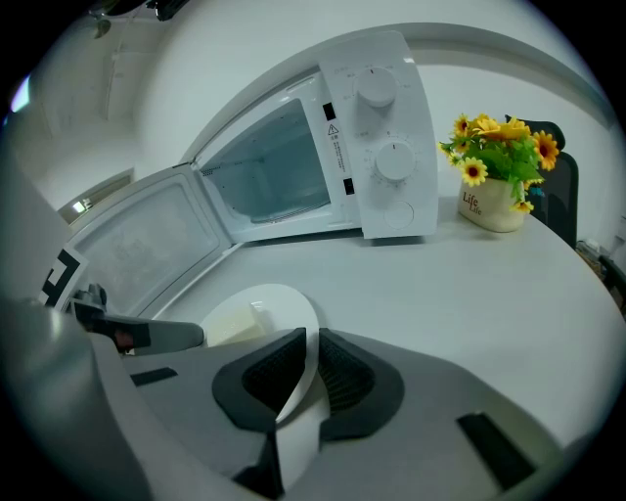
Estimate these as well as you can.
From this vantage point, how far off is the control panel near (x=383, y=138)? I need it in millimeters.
120mm
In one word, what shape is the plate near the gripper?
Round
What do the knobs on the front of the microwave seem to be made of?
The knobs seem to be made of white plastic.
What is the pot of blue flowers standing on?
The flowers are mostly yellow, on a white table.
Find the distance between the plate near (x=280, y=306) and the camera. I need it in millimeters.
146mm
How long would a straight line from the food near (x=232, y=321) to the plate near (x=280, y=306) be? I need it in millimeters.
53mm
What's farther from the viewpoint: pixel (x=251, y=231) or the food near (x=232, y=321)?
Pixel (x=251, y=231)
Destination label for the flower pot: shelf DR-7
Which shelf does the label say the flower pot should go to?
The flower pot should go to shelf DR-7.
